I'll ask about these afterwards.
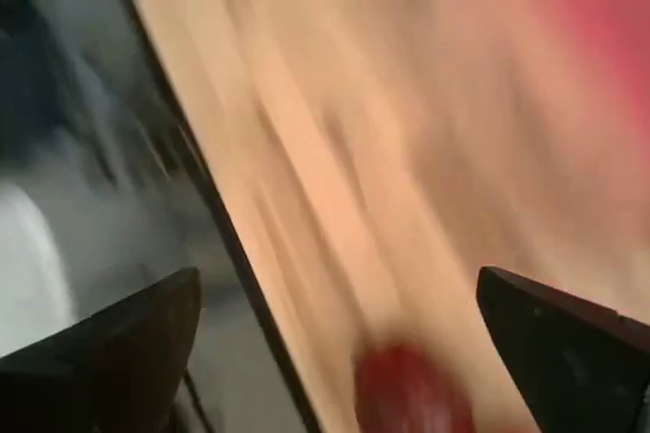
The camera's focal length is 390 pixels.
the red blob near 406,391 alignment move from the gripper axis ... Right: 0.064 metres, then down: 0.181 metres.
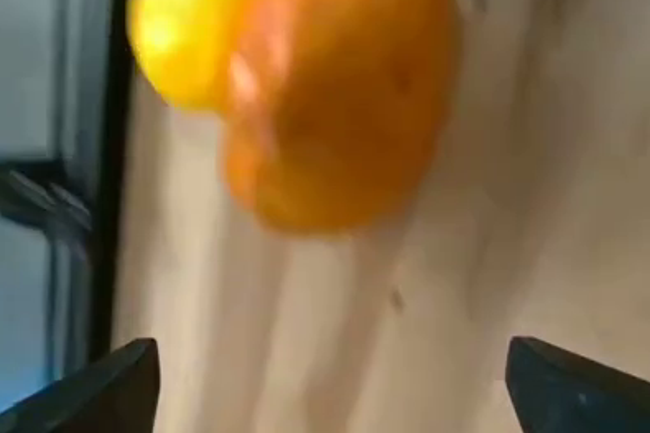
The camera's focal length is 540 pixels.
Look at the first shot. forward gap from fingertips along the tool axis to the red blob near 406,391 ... 0.145 metres.
